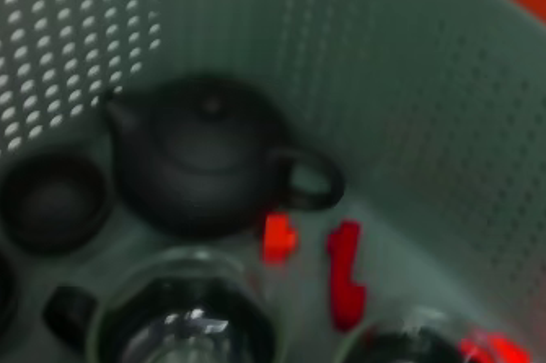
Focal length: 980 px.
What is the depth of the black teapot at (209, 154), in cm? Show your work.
Real span ≈ 8.1 cm
Edges: (117, 177), (289, 136)
Span in pixels = √((289 − 117)² + (177 − 136)²) = 177 px
Depth = focal length × real span ÷ span in pixels = 980 × 8.1 ÷ 177 = 44.8 cm
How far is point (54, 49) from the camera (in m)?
0.41
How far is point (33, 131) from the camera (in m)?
0.44
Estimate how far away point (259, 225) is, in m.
0.47
